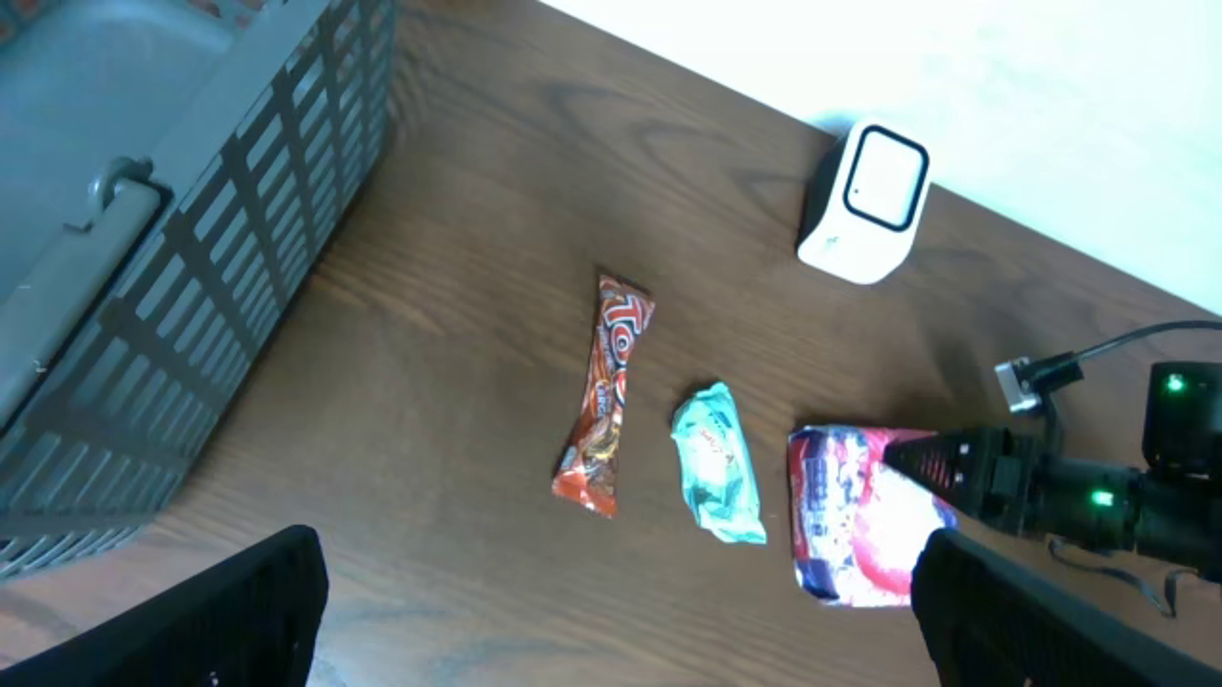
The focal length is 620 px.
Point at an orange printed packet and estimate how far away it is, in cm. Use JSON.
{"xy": [583, 483], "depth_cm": 45.2}
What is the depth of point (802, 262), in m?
0.589
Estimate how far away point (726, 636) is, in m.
0.460
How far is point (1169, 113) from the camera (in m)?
0.532
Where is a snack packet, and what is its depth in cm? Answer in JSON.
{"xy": [867, 514], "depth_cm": 45.7}
